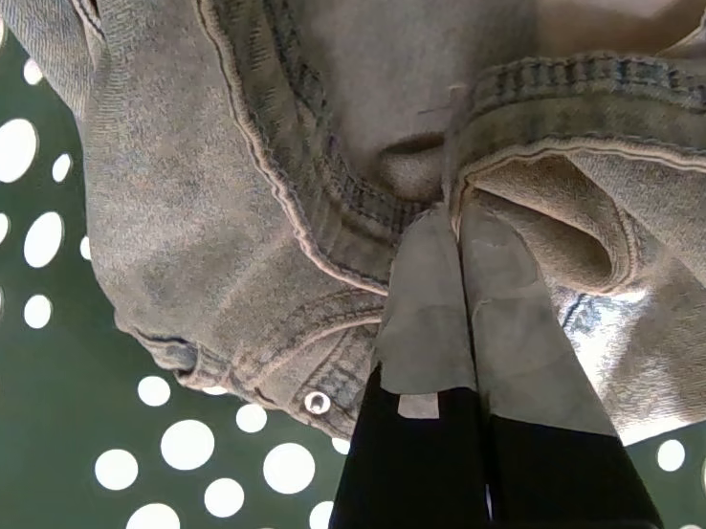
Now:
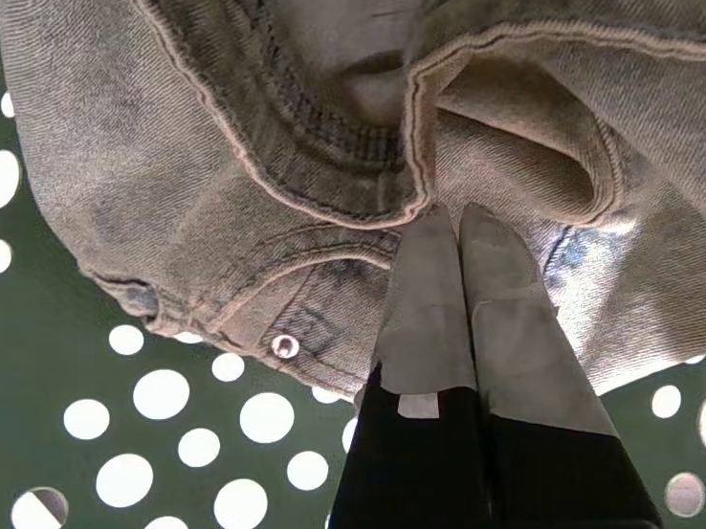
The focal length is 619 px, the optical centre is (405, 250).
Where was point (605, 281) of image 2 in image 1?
[617, 344]
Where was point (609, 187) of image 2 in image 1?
[626, 263]
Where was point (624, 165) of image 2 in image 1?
[639, 243]
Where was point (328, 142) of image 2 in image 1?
[368, 217]
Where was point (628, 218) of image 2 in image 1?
[639, 288]
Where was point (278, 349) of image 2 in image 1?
[311, 405]
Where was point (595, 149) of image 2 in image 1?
[613, 230]
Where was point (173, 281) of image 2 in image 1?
[219, 343]
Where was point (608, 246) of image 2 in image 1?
[620, 312]
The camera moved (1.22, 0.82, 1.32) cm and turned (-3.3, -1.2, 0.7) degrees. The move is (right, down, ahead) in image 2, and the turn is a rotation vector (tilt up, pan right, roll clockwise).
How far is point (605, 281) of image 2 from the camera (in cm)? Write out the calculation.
In image 1: (617, 344)
Lens distortion: small
Corrected for the turn = (617, 344) rotated by (3.3, 1.2, -0.7) degrees = (631, 306)
Parallax in x = 631 - 605 = 26 px
Pixels from centre = 631 - 405 = 226 px
Depth = (focal length * move right - pixels from centre * move ahead) / parallax = (619 * 1.22 - 226 * 1.32) / 26 = (755.18 - 298.32) / 26 = 456.86 / 26 = 17.6 cm
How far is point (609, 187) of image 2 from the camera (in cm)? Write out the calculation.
In image 1: (626, 263)
Lens distortion: small
Corrected for the turn = (626, 263) rotated by (3.3, 1.2, -0.7) degrees = (641, 224)
Parallax in y = 224 - 187 = 37 px
Pixels from centre = 224 - 250 = -26 px
Depth = (focal length * move down - pixels from centre * move ahead) / parallax = (619 * 0.82 - (-26) * 1.32) / 37 = (507.58 - (-34.32)) / 37 = 541.9 / 37 = 14.6 cm
